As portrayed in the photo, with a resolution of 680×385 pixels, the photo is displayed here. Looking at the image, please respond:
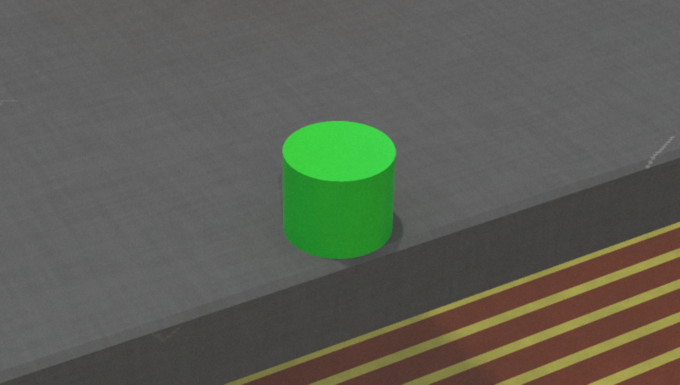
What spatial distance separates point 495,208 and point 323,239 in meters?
0.056

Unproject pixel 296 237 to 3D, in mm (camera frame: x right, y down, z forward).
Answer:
(-12, 12, 381)

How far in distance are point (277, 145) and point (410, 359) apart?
3.864 ft

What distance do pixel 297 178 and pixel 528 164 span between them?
85 mm

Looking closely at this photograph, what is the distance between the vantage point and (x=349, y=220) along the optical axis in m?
0.372

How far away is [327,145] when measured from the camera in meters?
0.379

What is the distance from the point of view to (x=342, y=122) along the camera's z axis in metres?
0.389

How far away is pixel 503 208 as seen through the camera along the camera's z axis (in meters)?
0.401

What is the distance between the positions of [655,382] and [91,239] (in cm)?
126.2

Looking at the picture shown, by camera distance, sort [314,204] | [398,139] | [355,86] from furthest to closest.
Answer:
1. [355,86]
2. [398,139]
3. [314,204]

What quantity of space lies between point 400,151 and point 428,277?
47mm

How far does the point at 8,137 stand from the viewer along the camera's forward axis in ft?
1.404

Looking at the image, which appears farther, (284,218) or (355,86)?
(355,86)

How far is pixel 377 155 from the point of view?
375mm

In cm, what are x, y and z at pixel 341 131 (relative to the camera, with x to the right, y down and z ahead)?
(0.0, -1.7, 38.5)

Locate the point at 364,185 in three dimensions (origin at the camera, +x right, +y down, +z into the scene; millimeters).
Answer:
(7, -2, 367)

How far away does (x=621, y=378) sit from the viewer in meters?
1.560

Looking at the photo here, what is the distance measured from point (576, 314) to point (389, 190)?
51.81 inches

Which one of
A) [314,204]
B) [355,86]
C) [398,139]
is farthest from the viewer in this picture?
[355,86]

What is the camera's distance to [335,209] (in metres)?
0.369

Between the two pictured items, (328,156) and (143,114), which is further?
(143,114)

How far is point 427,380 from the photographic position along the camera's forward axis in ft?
5.094

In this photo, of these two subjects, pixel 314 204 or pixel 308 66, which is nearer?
pixel 314 204
